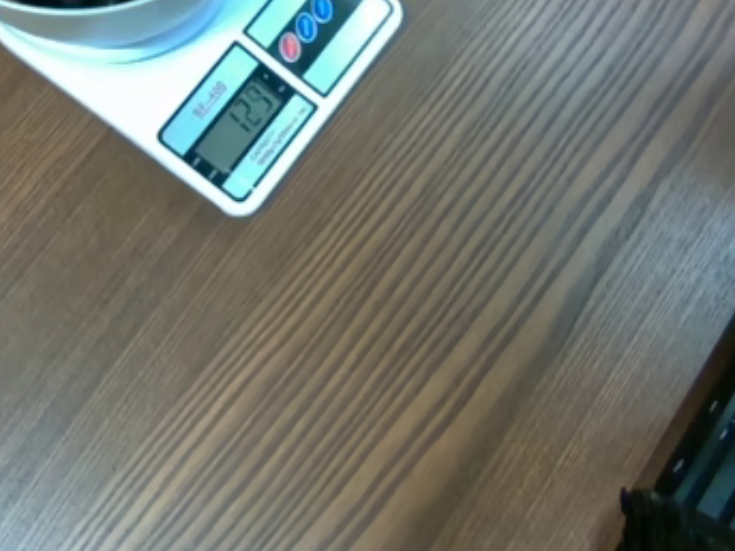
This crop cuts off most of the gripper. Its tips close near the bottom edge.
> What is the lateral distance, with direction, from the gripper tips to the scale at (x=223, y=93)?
left by 4.7 cm
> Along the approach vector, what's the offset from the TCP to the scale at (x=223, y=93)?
roughly 29.1 cm
